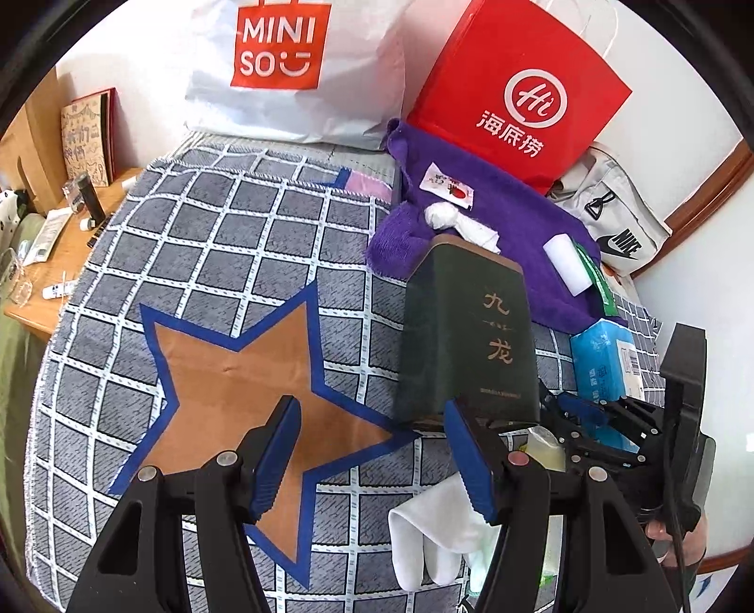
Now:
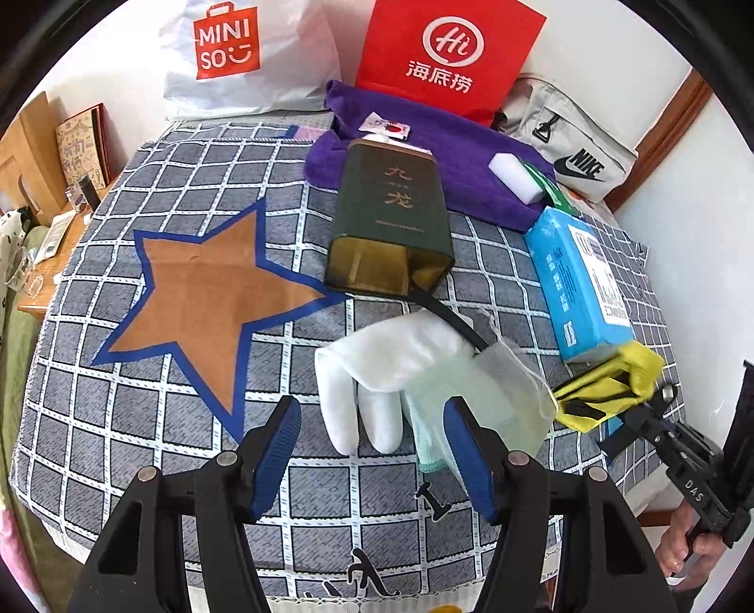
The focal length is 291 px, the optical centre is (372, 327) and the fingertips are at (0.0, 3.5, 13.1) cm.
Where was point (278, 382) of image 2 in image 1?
[347, 534]
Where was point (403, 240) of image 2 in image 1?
[502, 412]
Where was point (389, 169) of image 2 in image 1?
[487, 298]
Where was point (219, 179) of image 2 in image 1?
[254, 241]
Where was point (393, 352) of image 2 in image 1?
[464, 508]
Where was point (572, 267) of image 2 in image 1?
[613, 389]
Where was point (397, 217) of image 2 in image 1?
[498, 378]
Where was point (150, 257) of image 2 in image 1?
[166, 354]
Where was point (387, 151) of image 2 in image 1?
[477, 257]
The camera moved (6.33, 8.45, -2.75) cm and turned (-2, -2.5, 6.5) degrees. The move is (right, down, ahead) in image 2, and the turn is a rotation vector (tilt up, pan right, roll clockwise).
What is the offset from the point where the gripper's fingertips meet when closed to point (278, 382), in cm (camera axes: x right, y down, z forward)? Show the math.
Same point in image 1: (347, 534)
Lens distortion: too large to triangulate
Estimated depth ≈ 17.3 cm
Right of the camera ≈ -5.9 cm
Down from the camera ≈ 3.4 cm
Offset = (right, down, depth) − fingertips = (-5.9, 3.4, 17.3) − (0.0, 3.5, 13.1) = (-5.9, -0.1, 4.2) cm
Between the fingers? no
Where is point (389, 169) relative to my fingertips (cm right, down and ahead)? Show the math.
Same point in image 1: (487, 298)
Lens distortion: large, but it mostly cancels out here
With the camera's turn undone = (487, 298) rotated by (2, 2.5, -6.5) degrees = (498, 273)
Shift in x = 498 − 389 = 109 px
Pixels from centre = 498 − 372 = 126 px
Depth = (focal length × move right − pixels from centre × move ahead) / shift = (291 × 6.33 − 126 × (-2.75)) / 109 = (1842.03 − (-346.5)) / 109 = 2188.53 / 109 = 20.1 cm
Right of the camera ≈ 1.3 cm
Down from the camera ≈ -12.2 cm
Offset = (right, down, depth) − fingertips = (1.3, -12.2, 20.1) − (0.0, 3.5, 13.1) = (1.3, -15.7, 7.0) cm
Between the fingers? no
